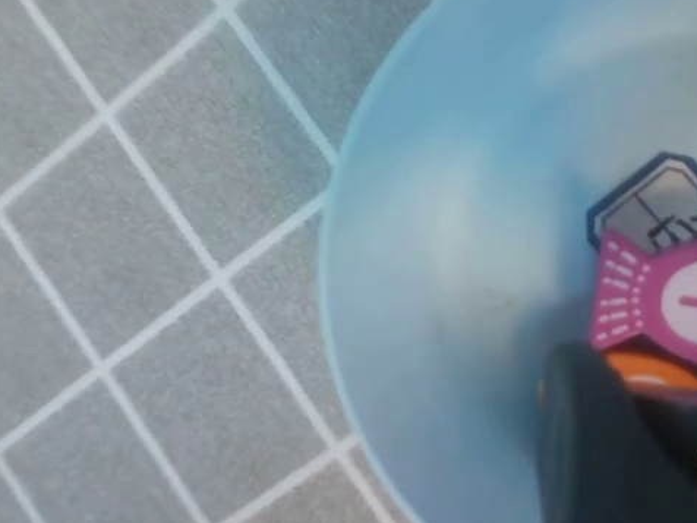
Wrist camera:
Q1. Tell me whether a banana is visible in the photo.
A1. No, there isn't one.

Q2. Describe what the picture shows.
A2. A light blue bowl holding a few small flat items, including a pink one and an orange one, sits on a grey surface with a grid of white lines, with a dark gripper part at the lower right.

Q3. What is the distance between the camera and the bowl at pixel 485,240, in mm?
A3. ~183 mm

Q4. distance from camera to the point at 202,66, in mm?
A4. ~204 mm

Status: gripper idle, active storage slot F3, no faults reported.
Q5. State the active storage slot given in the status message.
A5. The active storage slot is F3.

